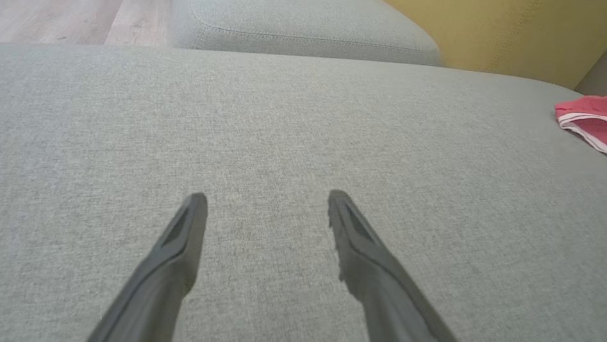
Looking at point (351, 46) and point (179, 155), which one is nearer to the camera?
point (179, 155)

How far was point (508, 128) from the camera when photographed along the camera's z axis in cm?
33.1

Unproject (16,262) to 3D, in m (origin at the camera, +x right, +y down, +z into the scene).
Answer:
(-0.128, 0.041, 0.122)

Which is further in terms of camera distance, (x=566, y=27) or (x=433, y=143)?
(x=566, y=27)

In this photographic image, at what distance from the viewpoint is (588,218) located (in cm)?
25.1

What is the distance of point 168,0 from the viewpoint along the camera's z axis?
162.8cm

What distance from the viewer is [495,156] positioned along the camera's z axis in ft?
0.92

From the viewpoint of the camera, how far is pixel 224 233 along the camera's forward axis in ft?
0.53

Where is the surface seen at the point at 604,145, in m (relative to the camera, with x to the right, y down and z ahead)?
(0.314, -0.027, 0.351)

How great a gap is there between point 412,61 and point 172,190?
63.6 centimetres

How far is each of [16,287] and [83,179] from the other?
0.07 m

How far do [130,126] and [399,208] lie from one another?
187mm

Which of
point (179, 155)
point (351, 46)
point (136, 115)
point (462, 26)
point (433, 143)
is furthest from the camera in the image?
point (462, 26)

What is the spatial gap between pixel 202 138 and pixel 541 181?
26.9cm

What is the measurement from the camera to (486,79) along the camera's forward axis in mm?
461

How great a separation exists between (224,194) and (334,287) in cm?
7.8

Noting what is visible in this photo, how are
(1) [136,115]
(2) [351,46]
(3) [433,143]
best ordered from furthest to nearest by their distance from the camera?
(2) [351,46] > (3) [433,143] > (1) [136,115]

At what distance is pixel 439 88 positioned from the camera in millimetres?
377

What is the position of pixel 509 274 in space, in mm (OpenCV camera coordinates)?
(118, 60, 190)

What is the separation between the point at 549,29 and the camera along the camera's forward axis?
0.64 meters

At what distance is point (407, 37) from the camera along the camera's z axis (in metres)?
0.68

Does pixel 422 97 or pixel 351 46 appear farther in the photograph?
pixel 351 46

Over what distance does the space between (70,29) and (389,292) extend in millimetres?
1541
